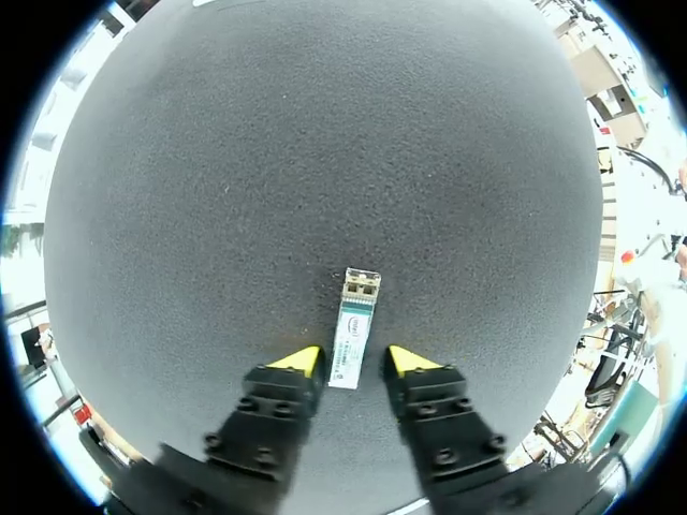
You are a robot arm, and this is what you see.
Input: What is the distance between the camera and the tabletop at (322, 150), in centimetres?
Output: 9.1 centimetres.
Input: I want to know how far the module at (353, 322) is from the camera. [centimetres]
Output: 8.8 centimetres.
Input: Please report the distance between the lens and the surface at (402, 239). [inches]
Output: 3.8 inches.
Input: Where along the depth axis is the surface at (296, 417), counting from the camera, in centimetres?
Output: 6.0 centimetres.
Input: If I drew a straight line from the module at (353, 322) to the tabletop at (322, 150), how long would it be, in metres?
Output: 0.075 metres.
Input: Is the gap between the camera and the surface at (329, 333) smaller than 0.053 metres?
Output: No.
